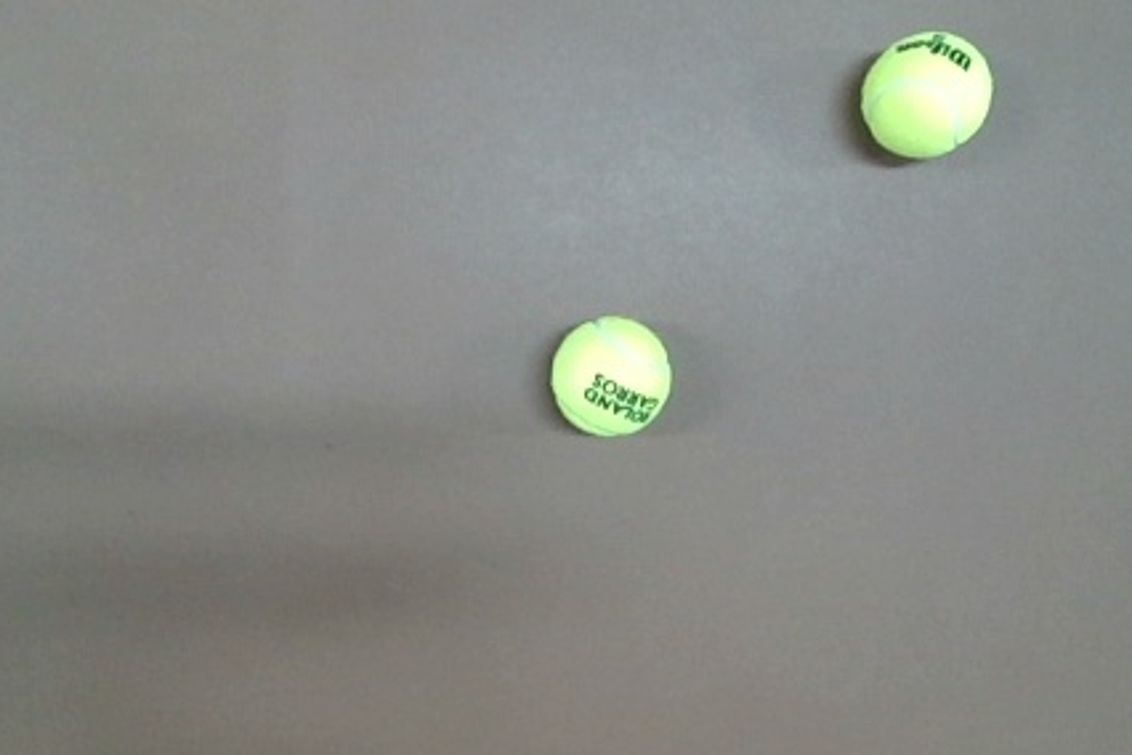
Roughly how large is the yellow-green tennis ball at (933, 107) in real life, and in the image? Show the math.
True span: about 6.6 cm
Edges: (900, 40), (954, 147)
Apparent span = sqrt((954 - 900)^2 + (147 - 40)^2) = 120 px
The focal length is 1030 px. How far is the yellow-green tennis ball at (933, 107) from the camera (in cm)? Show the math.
Depth = focal length * true span / apparent span = 1030 * 6.6 / 120 = 56.6 cm
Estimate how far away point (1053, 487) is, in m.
0.642
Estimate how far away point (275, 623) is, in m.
0.650
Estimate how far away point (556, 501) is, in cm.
64.0
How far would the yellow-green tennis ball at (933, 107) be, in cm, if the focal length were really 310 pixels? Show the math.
Depth = focal length * true span / apparent span = 310 * 6.6 / 120 = 17.1 cm
